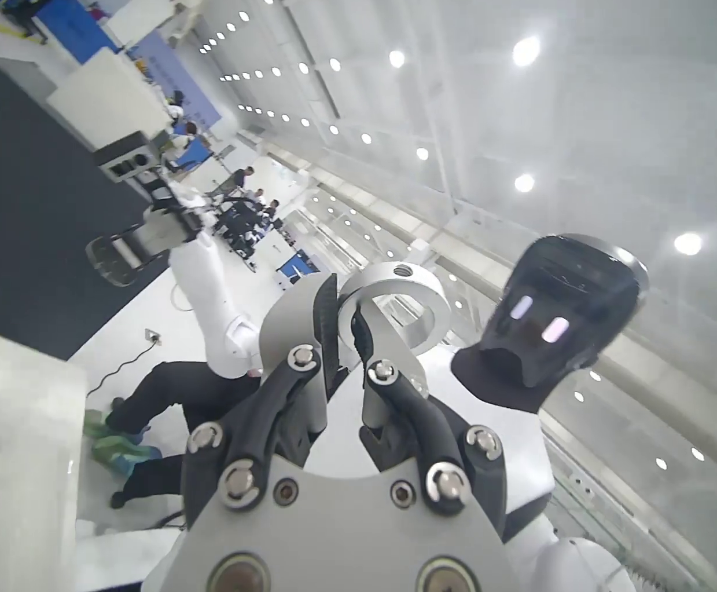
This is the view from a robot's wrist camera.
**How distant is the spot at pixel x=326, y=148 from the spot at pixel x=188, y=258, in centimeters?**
~759 centimeters

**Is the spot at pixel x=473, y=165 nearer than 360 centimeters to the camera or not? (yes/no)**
no

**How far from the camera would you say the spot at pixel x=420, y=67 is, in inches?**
~152 inches

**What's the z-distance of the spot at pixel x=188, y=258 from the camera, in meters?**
~0.47 meters

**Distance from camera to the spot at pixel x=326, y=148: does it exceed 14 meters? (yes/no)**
no

